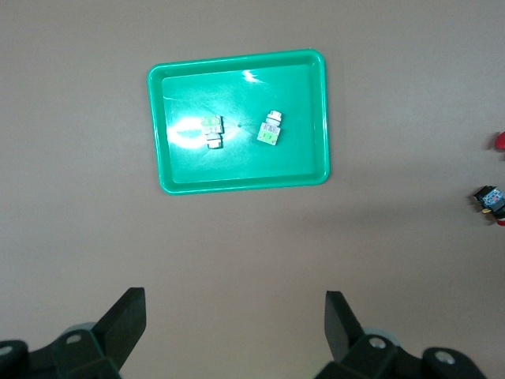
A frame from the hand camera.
Operator: is the green tray over 0.2 m wide
Reply YES or NO.
Robot: YES
Operator: From the camera, how far is the green tray? Roughly is fine.
Robot: 0.60 m
